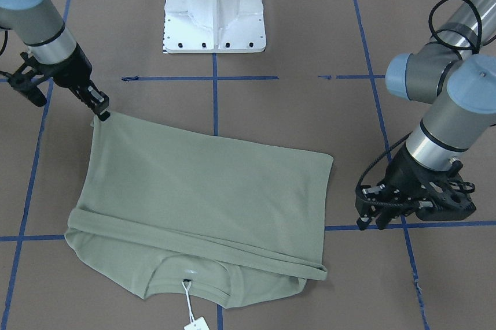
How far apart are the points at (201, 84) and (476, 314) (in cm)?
77.9
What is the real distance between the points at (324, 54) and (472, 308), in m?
0.680
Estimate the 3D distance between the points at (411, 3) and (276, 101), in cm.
52.4
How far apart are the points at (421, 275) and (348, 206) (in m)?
0.200
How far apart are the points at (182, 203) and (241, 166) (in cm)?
15.4
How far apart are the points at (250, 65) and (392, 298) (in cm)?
63.9
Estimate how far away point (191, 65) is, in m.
1.012
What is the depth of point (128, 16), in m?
1.070
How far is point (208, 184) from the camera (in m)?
0.870
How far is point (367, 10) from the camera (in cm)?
112.1
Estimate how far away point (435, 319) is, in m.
0.777
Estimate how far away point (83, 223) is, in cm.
82.0
